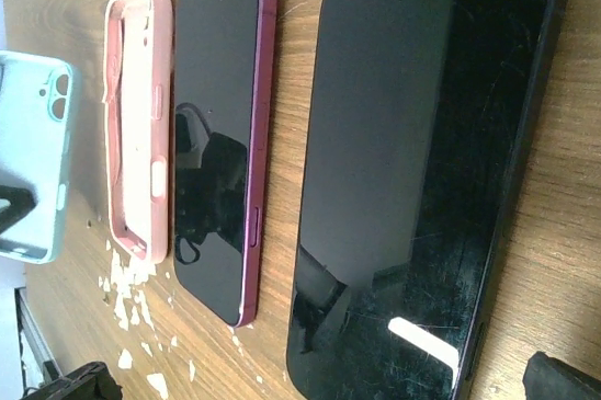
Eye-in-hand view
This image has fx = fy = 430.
(1) Which half of the picture would contain the blue case at (23, 123), right or left, after a flip that keeps the top and bottom edges where they are?
Solution: right
(2) Which direction, right or left, would you tug the pink case at (139, 13) to get it nearer the middle of the image?
Solution: right
